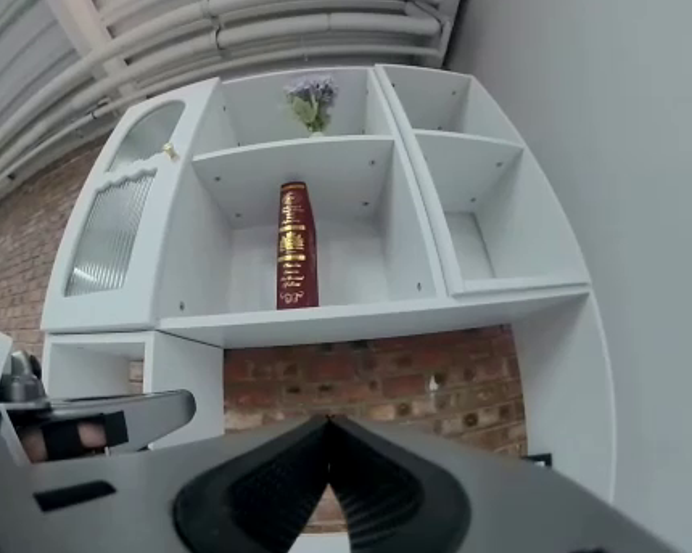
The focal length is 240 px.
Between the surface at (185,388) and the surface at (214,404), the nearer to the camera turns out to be the surface at (185,388).
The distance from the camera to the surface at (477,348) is 583 millimeters.
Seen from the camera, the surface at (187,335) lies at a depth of 324 millimeters.
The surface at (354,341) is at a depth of 576 millimeters.
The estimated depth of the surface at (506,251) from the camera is 530 millimeters.
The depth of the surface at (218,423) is 398 millimeters.
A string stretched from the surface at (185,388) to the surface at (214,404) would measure 115 millimeters.
